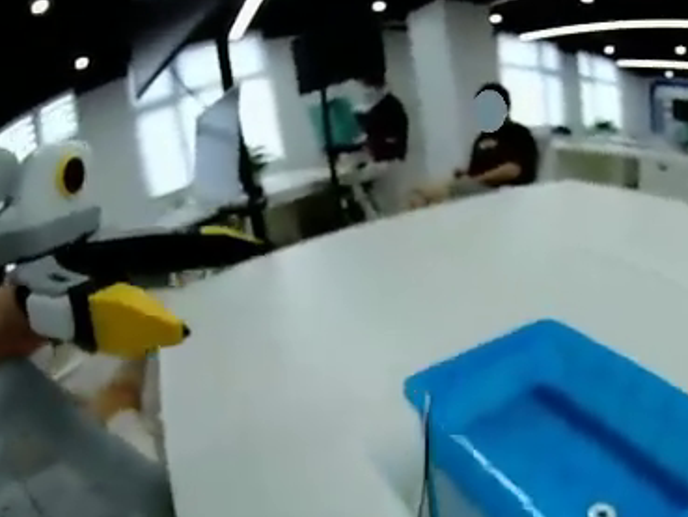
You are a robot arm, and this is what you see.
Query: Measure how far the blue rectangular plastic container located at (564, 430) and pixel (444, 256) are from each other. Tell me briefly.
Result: Looks like 380mm.
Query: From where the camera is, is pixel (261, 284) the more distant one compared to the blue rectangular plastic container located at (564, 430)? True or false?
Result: True
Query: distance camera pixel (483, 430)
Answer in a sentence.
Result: I'd estimate 228mm.
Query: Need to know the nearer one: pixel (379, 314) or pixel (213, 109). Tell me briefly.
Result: Pixel (379, 314).
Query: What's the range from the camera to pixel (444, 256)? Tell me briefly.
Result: Maybe 570mm.
